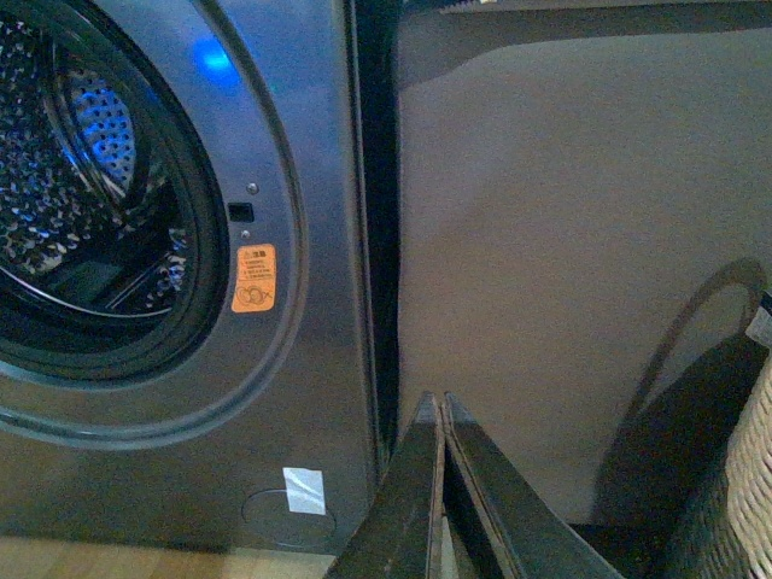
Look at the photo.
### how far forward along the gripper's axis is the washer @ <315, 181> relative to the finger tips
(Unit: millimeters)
Measured along the approach axis, the fingertips are short of the washer @ <315, 181> by 242 mm.

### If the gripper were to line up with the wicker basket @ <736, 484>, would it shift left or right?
From the hand's current position, the wicker basket @ <736, 484> is to the right.

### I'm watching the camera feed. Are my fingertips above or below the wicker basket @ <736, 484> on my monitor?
The fingertips appear above the wicker basket @ <736, 484> in the picture.

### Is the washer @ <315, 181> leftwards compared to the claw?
yes

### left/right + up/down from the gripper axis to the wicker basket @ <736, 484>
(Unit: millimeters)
In the gripper's own frame, pointing the fingers straight at the wicker basket @ <736, 484> calls for a shift of 229 mm right and 203 mm down.

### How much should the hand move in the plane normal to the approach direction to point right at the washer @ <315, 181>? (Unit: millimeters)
The alignment correction needed for the washer @ <315, 181> in the end effector's frame is 56 mm left and 26 mm down.

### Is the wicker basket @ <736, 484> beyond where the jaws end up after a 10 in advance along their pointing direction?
no

